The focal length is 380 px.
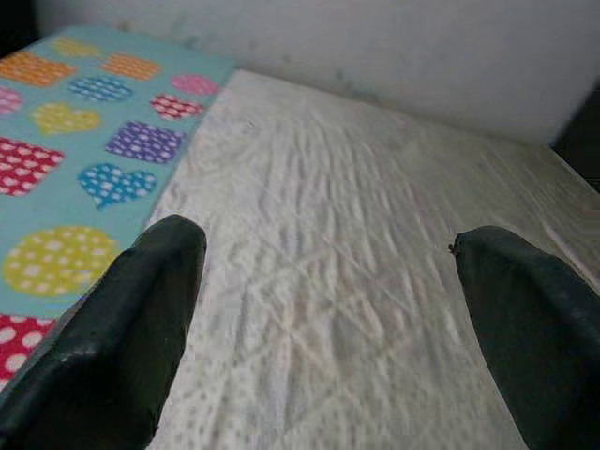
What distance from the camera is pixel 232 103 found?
1030 mm

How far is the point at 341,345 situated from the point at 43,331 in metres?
0.380

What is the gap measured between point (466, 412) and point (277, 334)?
275 mm

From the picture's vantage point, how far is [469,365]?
0.574m

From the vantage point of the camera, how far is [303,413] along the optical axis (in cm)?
45.6

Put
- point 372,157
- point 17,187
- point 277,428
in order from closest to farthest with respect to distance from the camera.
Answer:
point 277,428 < point 17,187 < point 372,157

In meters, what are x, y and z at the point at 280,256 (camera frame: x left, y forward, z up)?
(0.037, 0.645, -0.059)

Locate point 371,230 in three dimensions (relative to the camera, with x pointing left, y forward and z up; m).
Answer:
(-0.138, 0.763, -0.017)

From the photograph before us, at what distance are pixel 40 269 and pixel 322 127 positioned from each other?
758 millimetres

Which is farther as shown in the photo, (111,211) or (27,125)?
(27,125)

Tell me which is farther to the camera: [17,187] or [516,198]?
[516,198]

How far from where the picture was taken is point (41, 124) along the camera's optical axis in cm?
75.5

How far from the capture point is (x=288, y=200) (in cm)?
77.0

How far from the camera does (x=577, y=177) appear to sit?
1.246m

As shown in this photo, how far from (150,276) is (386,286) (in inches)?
24.38

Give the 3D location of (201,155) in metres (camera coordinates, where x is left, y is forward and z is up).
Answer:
(0.219, 0.815, 0.144)

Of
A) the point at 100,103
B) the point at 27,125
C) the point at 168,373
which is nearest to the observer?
the point at 168,373

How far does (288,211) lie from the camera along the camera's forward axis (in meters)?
0.741

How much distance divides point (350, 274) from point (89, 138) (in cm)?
58.5

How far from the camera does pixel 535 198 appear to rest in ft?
3.461

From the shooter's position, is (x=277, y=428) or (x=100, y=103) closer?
(x=277, y=428)

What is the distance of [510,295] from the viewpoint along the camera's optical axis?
7.8 centimetres

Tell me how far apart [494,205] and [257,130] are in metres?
0.629
